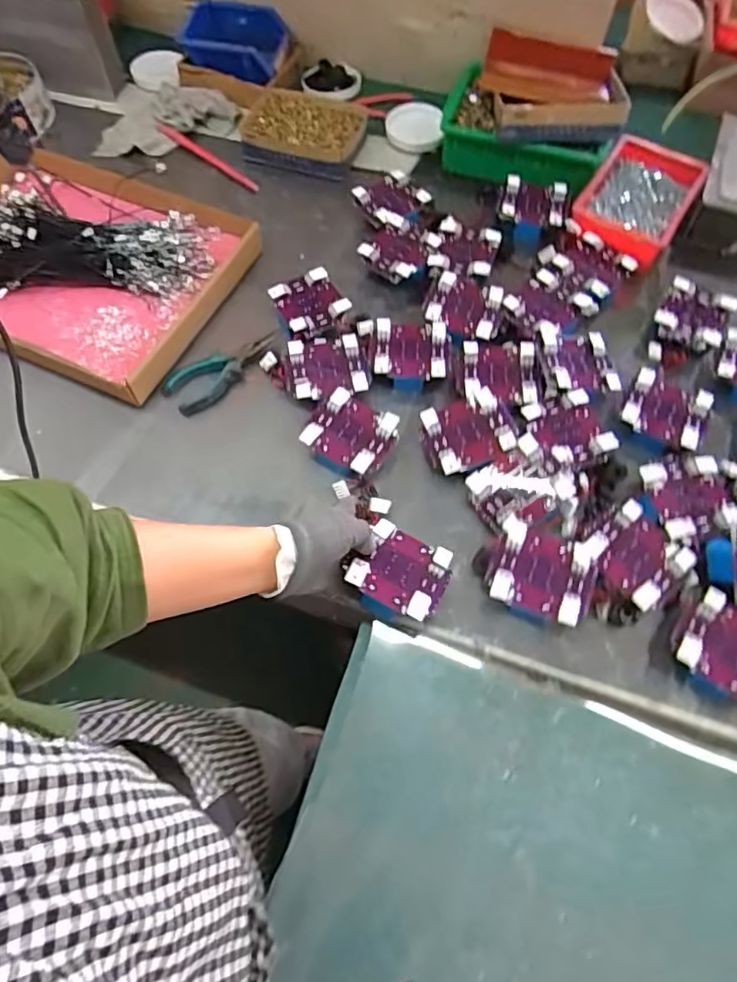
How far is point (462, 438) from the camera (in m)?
0.64
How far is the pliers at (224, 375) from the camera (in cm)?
71.7
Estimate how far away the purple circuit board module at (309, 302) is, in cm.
74.4
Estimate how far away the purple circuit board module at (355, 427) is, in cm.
65.9
